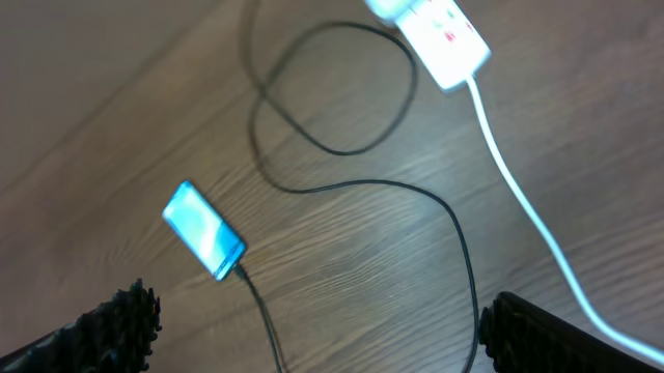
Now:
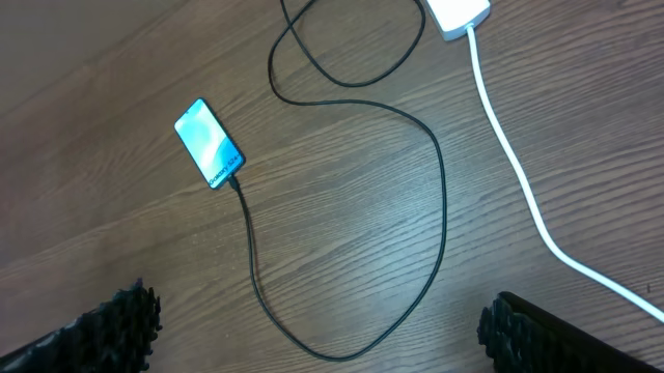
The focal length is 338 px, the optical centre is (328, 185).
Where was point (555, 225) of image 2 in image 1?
[598, 297]
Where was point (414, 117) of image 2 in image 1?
[422, 188]
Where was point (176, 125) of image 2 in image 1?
[166, 213]
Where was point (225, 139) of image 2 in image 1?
[221, 225]
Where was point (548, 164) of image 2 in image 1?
[581, 229]
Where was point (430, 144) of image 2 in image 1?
[445, 215]
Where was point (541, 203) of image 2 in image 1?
[578, 273]
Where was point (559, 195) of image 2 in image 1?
[599, 263]
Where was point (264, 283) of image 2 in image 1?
out of view
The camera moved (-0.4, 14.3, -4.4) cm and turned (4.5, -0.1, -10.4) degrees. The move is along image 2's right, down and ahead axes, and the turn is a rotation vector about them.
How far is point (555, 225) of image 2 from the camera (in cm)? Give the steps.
Same point in image 1: (598, 297)
Lens distortion: small
Corrected for the turn = (598, 297) rotated by (-4.5, 0.1, 10.4) degrees = (581, 377)
Parallax in y = 377 - 225 = 152 px
Pixels from centre = 377 - 185 = 192 px
Depth = (focal length × move down - pixels from centre × move ahead) / parallax = (338 × 14.3 - 192 × (-4.4)) / 152 = (4833.4 - (-844.8)) / 152 = 5678.2 / 152 = 37.4 cm
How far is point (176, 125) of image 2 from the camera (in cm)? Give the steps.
Same point in image 1: (166, 213)
Lens distortion: small
Corrected for the turn = (166, 213) rotated by (-4.5, 0.1, 10.4) degrees = (161, 210)
Parallax in y = 210 - 125 = 85 px
Pixels from centre = 210 - 185 = 25 px
Depth = (focal length × move down - pixels from centre × move ahead) / parallax = (338 × 14.3 - 25 × (-4.4)) / 85 = (4833.4 - (-110)) / 85 = 4943.4 / 85 = 58.2 cm
